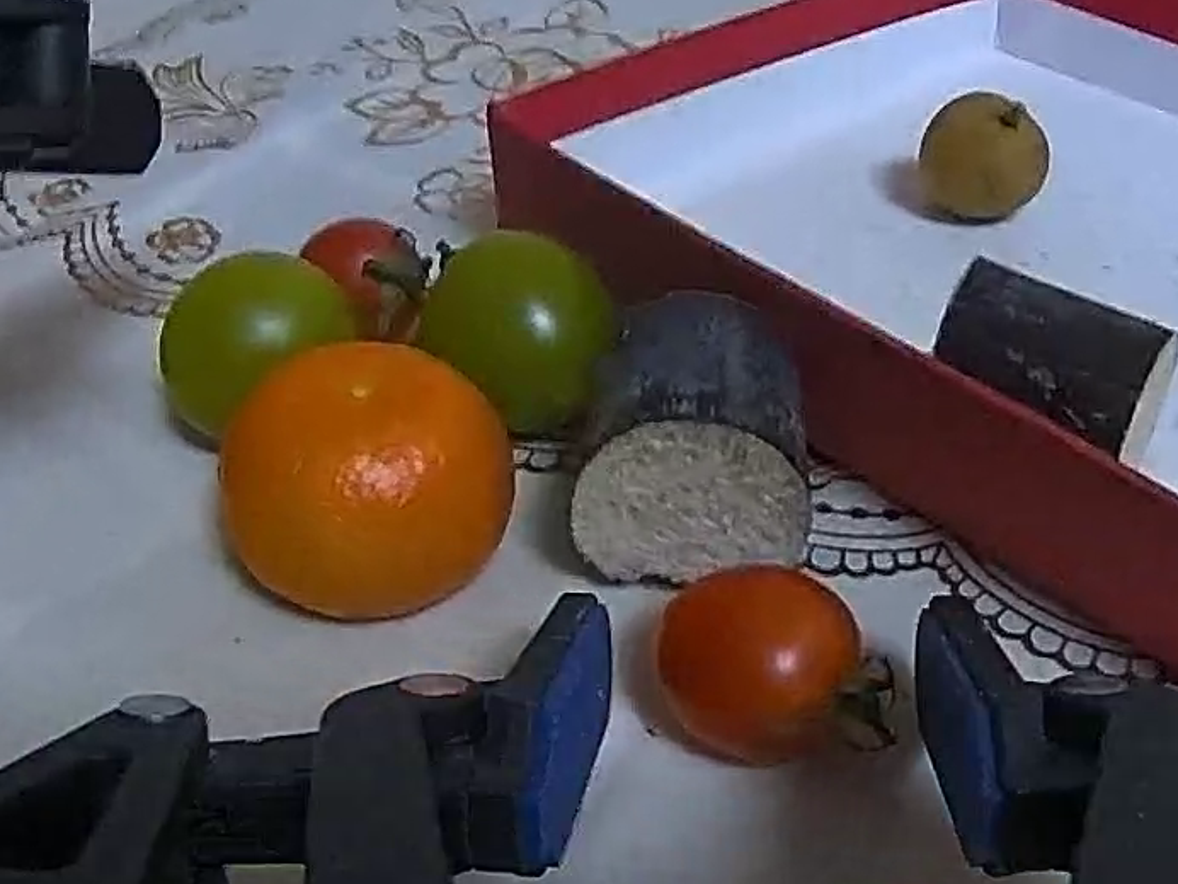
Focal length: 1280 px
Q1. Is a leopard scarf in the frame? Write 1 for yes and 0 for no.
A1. 0

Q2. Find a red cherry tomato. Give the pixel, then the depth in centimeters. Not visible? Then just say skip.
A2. (761,661), 15.5 centimetres

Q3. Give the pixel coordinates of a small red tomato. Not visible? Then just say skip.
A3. (361,261)

